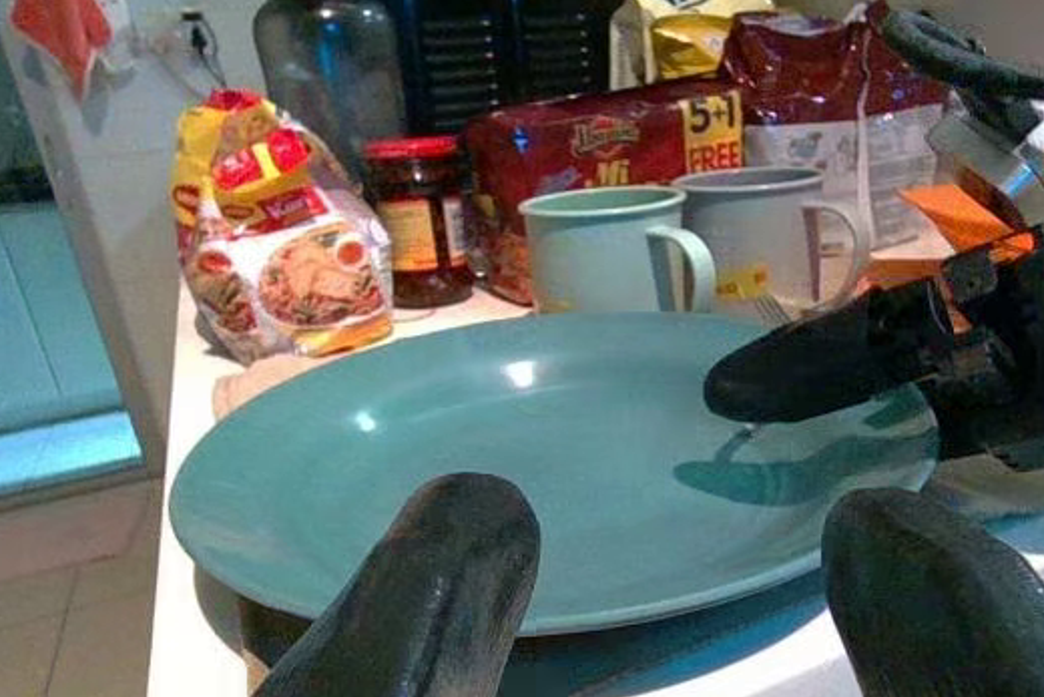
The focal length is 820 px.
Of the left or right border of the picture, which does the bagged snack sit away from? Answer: right
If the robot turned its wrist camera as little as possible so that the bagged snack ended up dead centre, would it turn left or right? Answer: left
